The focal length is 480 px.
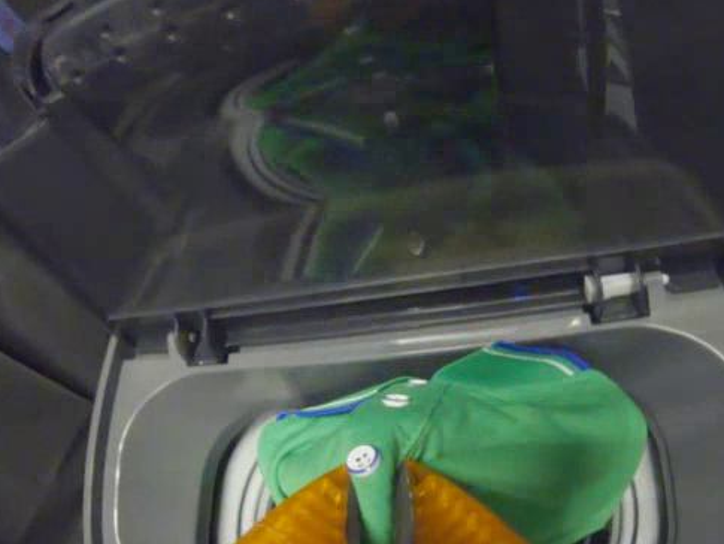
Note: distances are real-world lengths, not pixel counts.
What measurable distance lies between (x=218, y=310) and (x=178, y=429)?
0.089 m

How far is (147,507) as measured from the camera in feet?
0.728

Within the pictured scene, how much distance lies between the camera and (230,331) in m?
0.248

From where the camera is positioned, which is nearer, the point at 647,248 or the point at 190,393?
the point at 647,248

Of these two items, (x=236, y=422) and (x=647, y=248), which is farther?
(x=236, y=422)

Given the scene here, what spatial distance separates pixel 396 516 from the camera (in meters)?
0.107

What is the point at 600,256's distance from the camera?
0.647 ft

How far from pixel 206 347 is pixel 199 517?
0.412 ft

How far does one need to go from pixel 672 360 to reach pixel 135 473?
28.6 cm

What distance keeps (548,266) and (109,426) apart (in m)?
0.252

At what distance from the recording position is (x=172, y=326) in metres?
0.249

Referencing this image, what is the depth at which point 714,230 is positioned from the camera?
0.175 meters

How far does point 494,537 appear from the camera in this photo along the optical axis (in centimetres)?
9.1

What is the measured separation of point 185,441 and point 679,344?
0.268 metres

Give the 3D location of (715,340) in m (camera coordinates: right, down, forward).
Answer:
(0.153, 0.034, 0.165)

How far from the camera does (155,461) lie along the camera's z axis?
0.786 feet

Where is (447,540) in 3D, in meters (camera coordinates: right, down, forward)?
(0.018, 0.069, 0.091)

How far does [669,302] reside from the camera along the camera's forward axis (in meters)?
0.183

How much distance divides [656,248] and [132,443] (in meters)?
0.294

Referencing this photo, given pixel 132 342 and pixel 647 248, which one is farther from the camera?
pixel 132 342

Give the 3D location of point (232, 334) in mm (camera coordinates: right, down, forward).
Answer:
(-69, 38, 248)

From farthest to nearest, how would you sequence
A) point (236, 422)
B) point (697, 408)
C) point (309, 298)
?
point (236, 422), point (309, 298), point (697, 408)

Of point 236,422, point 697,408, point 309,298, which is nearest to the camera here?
point 697,408
